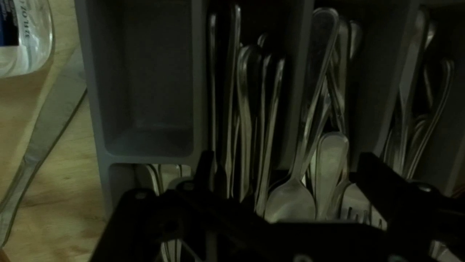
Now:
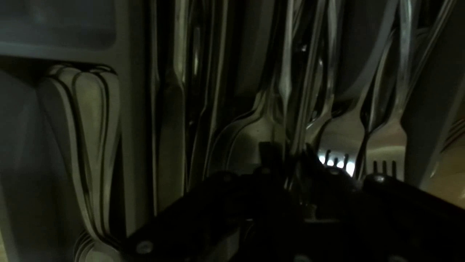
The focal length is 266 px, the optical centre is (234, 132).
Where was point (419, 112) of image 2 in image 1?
[425, 180]
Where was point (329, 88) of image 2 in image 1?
[346, 164]
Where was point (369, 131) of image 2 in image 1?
hidden
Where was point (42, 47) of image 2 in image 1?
[148, 158]
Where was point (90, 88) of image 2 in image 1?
[169, 169]
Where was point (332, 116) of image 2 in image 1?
[350, 181]
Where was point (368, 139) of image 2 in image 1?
hidden
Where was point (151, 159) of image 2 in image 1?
hidden
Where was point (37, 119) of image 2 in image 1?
[133, 190]
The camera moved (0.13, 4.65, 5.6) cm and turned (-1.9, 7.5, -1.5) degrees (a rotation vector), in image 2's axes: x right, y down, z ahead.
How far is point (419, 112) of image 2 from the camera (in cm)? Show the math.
In image 1: (425, 180)
Lens distortion: small
With the camera's turn undone = (425, 180) rotated by (1.9, -7.5, 1.5) degrees = (375, 172)
Parallax in y = 172 − 112 = 60 px
Pixels from centre = 172 − 132 = 40 px
Depth = (focal length × move down − pixels from centre × move ahead) ÷ parallax = (266 × 4.65 − 40 × 5.6) ÷ 60 = (1236.9 − 224) ÷ 60 = 1012.9 ÷ 60 = 16.9 cm
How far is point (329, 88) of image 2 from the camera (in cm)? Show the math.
In image 1: (346, 164)
Lens distortion: small
With the camera's turn undone = (346, 164) rotated by (1.9, -7.5, 1.5) degrees = (306, 156)
Parallax in y = 156 − 88 = 68 px
Pixels from centre = 156 − 132 = 24 px
Depth = (focal length × move down − pixels from centre × move ahead) ÷ parallax = (266 × 4.65 − 24 × 5.6) ÷ 68 = (1236.9 − 134.4) ÷ 68 = 1102.5 ÷ 68 = 16.2 cm
